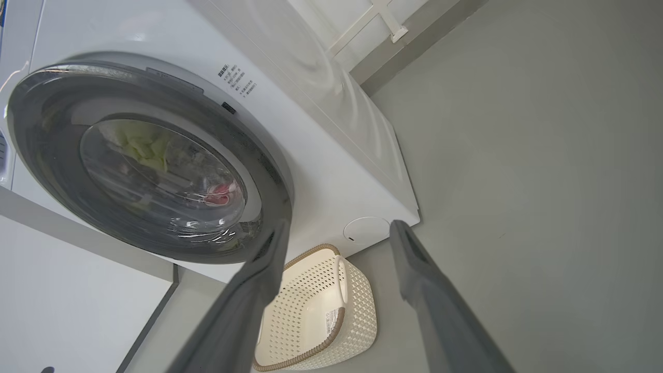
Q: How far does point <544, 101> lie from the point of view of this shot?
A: 50.9 cm
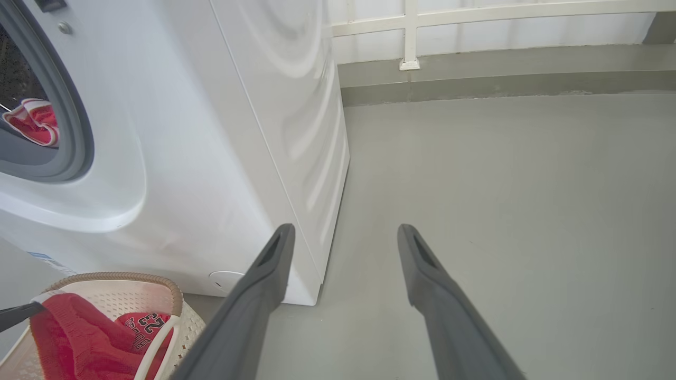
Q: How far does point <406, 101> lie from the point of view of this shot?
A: 86.7 cm
